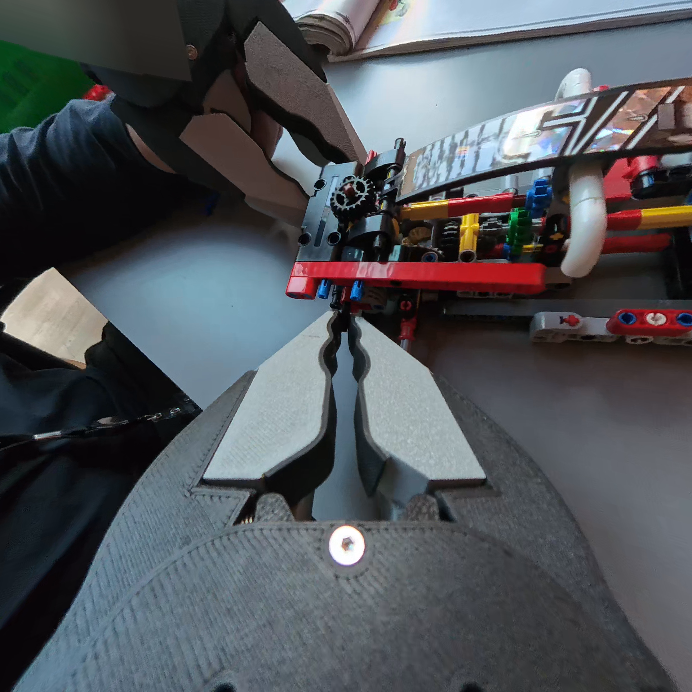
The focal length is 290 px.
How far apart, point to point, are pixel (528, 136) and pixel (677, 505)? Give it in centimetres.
13.5

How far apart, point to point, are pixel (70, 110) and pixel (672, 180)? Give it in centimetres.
36.5

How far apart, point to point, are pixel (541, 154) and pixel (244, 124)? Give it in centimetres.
16.5

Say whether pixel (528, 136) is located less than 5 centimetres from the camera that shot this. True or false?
False

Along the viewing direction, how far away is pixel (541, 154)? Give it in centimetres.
8.9

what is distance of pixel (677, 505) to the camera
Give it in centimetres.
10.1

